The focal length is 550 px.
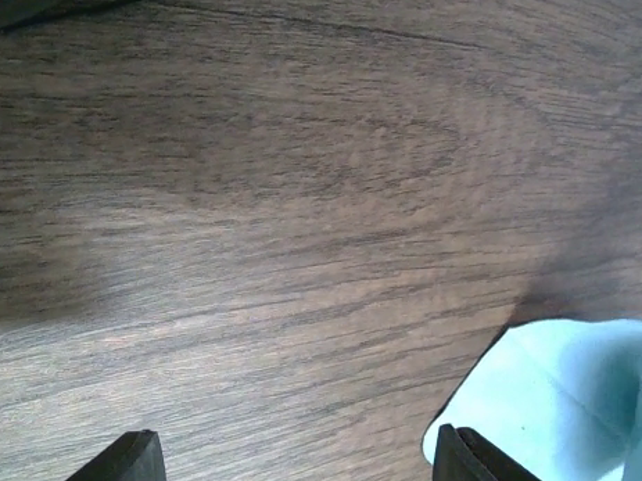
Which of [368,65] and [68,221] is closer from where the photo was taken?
[68,221]

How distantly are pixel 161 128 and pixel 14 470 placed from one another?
8.0cm

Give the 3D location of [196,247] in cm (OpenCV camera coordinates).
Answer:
(-2.7, 0.2, 11.8)

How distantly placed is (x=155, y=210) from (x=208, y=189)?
1.2 cm

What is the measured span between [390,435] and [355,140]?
0.303ft

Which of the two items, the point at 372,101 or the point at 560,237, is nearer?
the point at 372,101

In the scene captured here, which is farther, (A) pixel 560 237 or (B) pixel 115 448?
(A) pixel 560 237

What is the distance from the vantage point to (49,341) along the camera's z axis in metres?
0.108

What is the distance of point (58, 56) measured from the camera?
0.095 metres

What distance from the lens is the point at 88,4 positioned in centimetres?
9.5

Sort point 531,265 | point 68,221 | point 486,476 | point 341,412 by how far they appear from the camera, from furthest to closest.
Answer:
1. point 531,265
2. point 341,412
3. point 68,221
4. point 486,476

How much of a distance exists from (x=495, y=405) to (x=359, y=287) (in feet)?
0.258

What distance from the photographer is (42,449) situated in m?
0.114

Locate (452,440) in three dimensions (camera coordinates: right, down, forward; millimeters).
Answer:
(21, 32, 86)

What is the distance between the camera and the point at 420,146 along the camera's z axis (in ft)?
0.456

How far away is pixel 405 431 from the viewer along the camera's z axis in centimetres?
16.9

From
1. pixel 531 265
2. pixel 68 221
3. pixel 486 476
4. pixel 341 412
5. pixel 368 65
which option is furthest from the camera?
pixel 531 265

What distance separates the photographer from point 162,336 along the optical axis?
12.0 cm

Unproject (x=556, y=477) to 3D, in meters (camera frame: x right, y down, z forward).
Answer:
(0.087, 0.088, 0.200)

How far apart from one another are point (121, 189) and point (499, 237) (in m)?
0.109

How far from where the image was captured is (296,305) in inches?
5.32

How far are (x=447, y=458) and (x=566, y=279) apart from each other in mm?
118

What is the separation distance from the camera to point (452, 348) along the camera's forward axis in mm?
168
